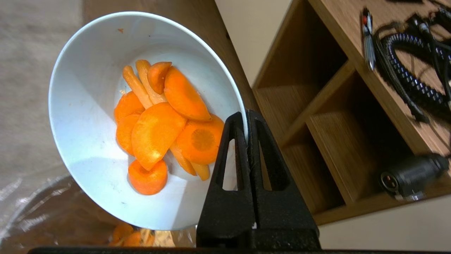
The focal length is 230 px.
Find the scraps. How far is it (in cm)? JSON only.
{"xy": [166, 127], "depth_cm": 15.4}
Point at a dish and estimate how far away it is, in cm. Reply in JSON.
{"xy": [88, 116], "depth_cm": 15.8}
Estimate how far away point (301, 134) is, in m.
0.504
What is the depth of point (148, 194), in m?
0.164
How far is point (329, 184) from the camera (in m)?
0.525
